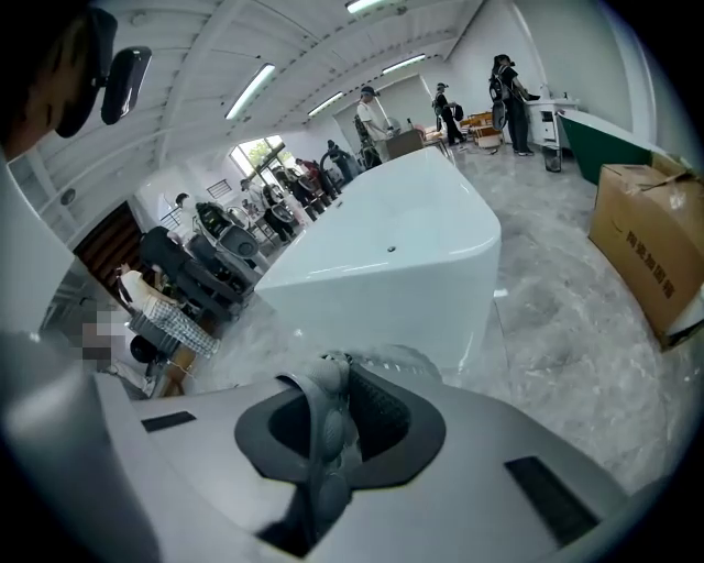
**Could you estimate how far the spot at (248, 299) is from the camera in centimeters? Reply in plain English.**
From the lens, the spot at (248, 299) is about 224 cm away.

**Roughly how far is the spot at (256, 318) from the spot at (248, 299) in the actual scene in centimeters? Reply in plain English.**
The Euclidean distance from the spot at (256, 318) to the spot at (248, 299) measures 75 cm.

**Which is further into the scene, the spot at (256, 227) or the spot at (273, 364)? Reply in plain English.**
Of the spot at (256, 227) and the spot at (273, 364), the more distant from the viewpoint is the spot at (256, 227).

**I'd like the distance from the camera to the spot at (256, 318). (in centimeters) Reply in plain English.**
Relative to the camera, the spot at (256, 318) sits at a depth of 169 cm.

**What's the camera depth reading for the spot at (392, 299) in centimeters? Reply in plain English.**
From the lens, the spot at (392, 299) is about 36 cm away.

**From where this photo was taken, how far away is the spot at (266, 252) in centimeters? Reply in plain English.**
Along the camera's viewing axis, the spot at (266, 252) is 347 cm out.

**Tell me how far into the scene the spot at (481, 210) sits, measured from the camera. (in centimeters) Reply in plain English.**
The spot at (481, 210) has a depth from the camera of 27 cm.

